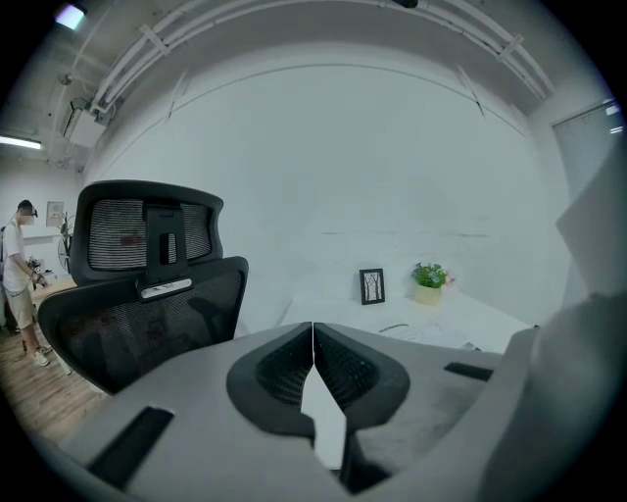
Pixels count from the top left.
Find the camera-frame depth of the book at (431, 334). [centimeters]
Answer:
Roughly 33.0 cm
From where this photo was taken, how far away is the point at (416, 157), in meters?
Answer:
Roughly 0.589 m
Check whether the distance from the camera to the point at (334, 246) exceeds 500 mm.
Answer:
Yep
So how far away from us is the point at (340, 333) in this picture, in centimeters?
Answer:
Roughly 8.5 cm
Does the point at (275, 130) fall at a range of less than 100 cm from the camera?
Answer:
Yep
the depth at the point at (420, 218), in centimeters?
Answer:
Roughly 61.0 cm
